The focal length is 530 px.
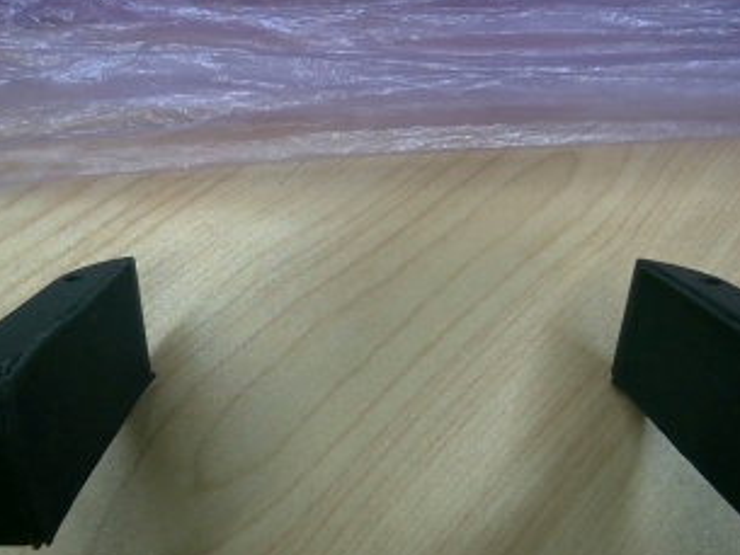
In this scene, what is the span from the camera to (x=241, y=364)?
9.8 centimetres

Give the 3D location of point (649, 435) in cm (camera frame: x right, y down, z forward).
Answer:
(5.0, 2.8, 9.7)

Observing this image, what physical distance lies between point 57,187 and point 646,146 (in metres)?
0.136

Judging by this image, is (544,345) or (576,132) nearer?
(544,345)

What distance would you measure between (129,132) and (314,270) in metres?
0.058

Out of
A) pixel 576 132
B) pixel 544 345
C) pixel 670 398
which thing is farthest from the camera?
pixel 576 132

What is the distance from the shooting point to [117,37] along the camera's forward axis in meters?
0.134

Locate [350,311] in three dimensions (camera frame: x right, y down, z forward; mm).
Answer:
(-4, 7, 105)

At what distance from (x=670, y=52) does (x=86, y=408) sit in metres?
0.158

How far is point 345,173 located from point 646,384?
7.2 centimetres

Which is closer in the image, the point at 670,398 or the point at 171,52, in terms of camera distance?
the point at 670,398

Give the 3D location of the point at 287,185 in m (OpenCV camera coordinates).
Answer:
(-0.019, -0.021, 0.117)

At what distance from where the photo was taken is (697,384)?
77mm

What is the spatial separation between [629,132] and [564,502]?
3.44 inches

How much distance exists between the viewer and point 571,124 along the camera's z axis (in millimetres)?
129

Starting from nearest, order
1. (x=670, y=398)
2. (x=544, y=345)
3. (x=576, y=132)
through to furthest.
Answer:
(x=670, y=398) < (x=544, y=345) < (x=576, y=132)

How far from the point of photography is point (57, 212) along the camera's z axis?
11.1 centimetres

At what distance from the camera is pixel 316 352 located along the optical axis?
0.329 ft

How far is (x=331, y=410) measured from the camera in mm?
96

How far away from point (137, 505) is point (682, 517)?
0.303 ft

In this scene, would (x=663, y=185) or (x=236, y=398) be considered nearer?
(x=236, y=398)

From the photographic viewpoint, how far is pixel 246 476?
0.294 feet

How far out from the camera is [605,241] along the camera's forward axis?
0.115m
